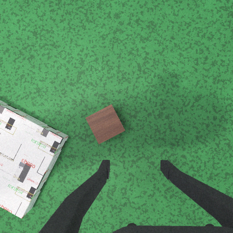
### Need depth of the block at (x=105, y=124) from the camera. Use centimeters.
19.6 centimeters

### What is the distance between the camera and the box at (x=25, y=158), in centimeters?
22.2 centimeters

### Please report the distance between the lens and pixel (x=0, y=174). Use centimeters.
22.3 centimeters

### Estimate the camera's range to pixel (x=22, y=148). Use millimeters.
222 millimeters

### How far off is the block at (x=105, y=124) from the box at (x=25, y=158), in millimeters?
171 millimeters

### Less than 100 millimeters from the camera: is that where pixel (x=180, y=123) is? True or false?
false

